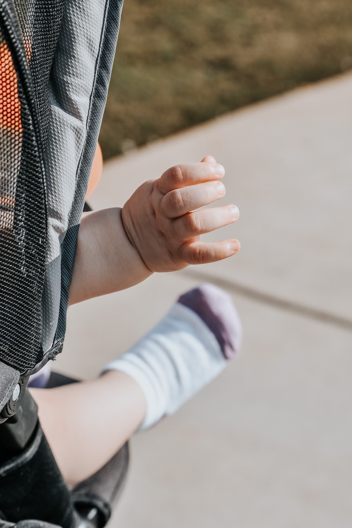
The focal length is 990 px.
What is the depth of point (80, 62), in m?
0.429
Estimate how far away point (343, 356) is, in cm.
67.9
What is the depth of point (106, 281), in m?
0.475
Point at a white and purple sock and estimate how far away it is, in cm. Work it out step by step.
Position in the image: (183, 350)
Edge pixels: (140, 430), (229, 296)
Size in pixels = sqrt((229 - 140)**2 + (430 - 296)**2) = 161 px
Real size ~ 10.5 cm
Depth = focal length * real size / size in pixels = 990 * 10.5 / 161 = 64.6 cm
